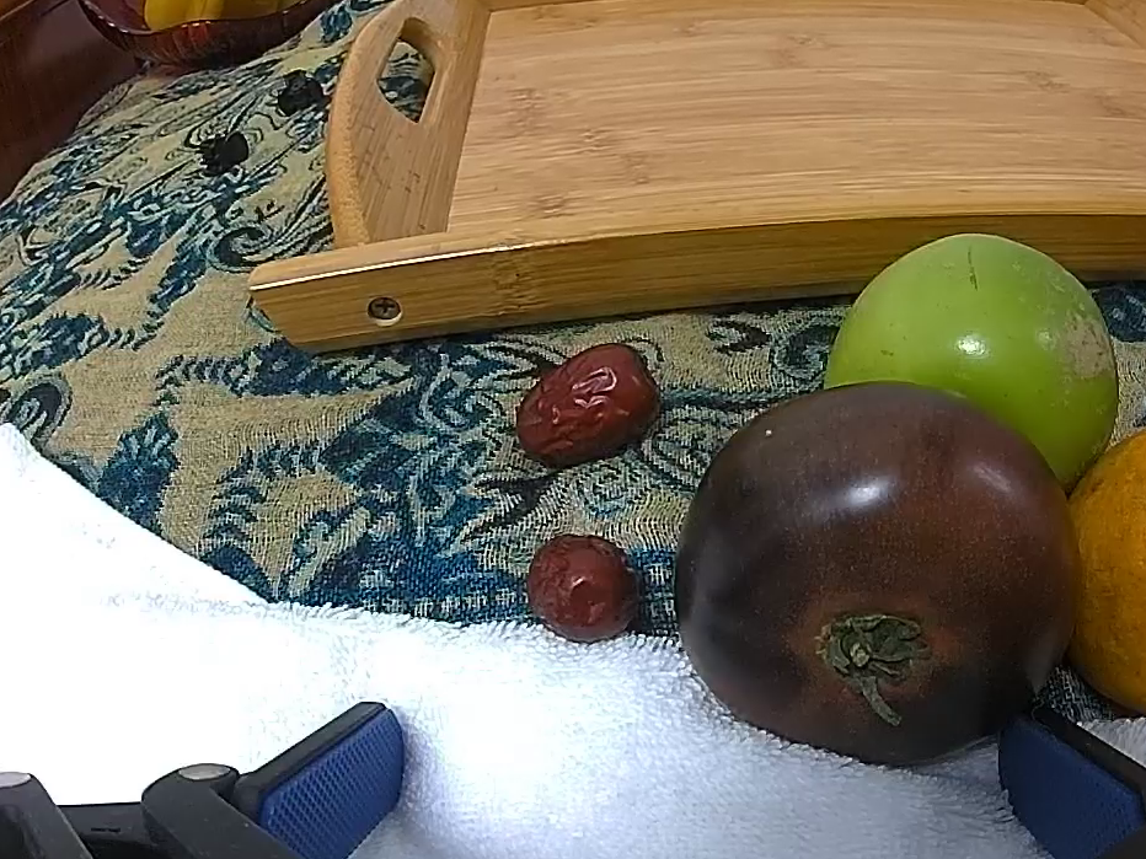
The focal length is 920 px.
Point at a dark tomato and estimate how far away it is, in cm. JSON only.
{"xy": [869, 568], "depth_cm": 12.6}
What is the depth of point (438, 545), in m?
0.182
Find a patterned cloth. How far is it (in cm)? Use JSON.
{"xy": [95, 361], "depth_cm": 22.7}
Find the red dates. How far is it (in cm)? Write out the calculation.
Pixel: (587, 404)
Edges: (521, 444), (652, 372)
Span in the image = √((652 - 521)² + (444 - 372)²) = 149 px
Actual span ≈ 3.1 cm
Distance = focal length · actual span / span in the image = 920 · 3.1 / 149 = 19.1 cm
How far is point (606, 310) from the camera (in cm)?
22.0
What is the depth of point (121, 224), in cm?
28.5
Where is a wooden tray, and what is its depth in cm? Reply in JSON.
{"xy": [834, 89], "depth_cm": 30.3}
